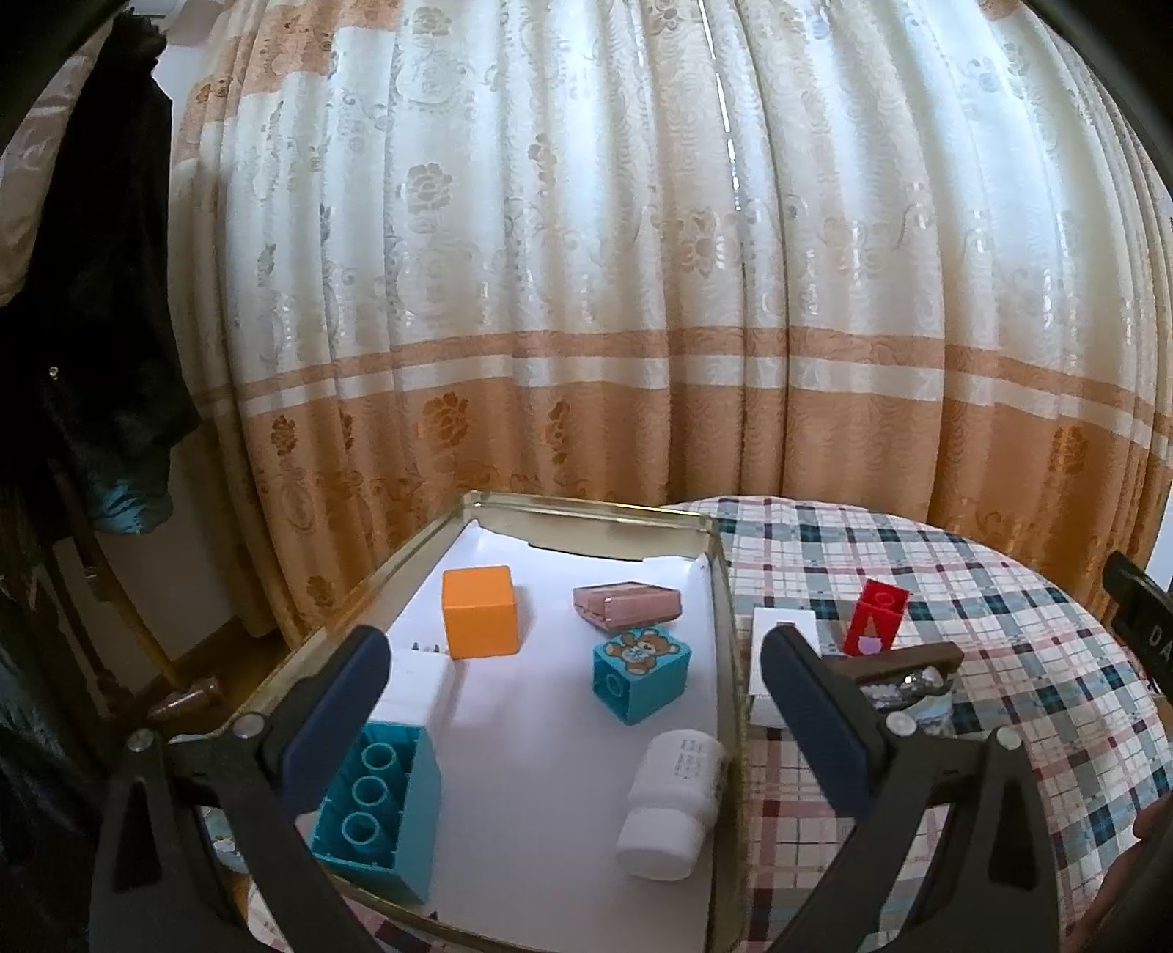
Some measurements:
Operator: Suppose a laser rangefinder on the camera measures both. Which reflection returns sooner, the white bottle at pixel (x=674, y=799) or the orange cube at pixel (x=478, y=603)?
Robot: the white bottle
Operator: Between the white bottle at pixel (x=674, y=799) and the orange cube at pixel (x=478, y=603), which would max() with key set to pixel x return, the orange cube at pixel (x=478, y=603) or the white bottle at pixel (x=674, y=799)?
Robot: the white bottle
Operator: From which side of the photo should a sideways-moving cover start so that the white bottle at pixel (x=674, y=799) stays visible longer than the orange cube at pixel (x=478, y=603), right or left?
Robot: left
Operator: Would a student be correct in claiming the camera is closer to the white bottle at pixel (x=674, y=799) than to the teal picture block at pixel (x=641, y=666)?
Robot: yes
